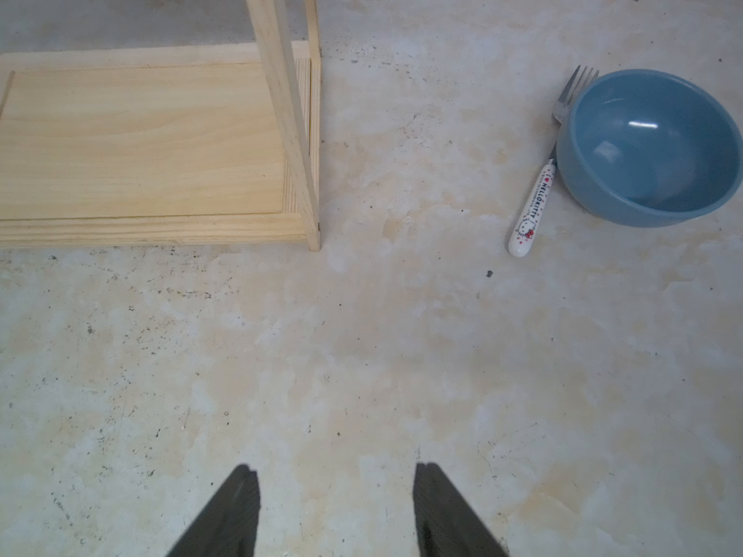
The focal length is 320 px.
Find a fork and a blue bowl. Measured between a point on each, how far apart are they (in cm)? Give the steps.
Fork: pixel (523, 235), depth ≈ 24.7 cm
Blue bowl: pixel (651, 159), depth ≈ 26.0 cm
Difference across the image ≈ 12.6 cm
Depth difference = 26.0 - 24.7 = 1.3 cm
Distance = √(difference across the image² + depth difference²) = √(12.6² + 1.3²) = 12.7 cm
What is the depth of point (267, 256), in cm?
26.2
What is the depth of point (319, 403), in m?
0.231
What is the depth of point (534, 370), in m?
0.231
